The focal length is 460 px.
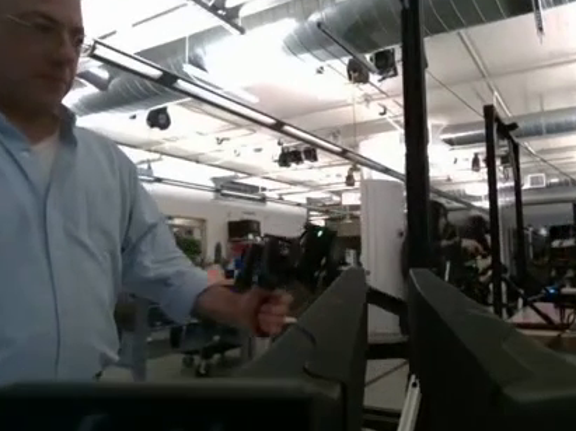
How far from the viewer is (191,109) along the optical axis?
4481 mm

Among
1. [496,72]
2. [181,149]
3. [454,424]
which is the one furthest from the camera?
[181,149]

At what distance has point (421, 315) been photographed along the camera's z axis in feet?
0.286

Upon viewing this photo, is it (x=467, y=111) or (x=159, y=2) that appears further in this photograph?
(x=467, y=111)

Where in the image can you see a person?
(27, 220)

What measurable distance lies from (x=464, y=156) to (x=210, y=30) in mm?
2858

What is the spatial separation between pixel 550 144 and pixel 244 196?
3.131 meters

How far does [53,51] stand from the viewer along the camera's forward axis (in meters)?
0.619

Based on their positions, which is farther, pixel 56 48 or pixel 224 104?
pixel 224 104

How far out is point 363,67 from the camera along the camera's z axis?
325.1 centimetres

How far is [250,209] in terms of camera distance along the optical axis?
193.26 inches

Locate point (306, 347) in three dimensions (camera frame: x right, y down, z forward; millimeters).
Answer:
(3, 21, 71)

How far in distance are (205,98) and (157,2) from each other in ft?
3.197

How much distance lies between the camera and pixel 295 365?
0.065 m

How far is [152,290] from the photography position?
790 millimetres

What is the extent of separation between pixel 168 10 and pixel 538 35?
7.865ft

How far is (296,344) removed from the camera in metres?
0.072

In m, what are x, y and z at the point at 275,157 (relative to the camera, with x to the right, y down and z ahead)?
(-0.123, -0.627, 4.974)
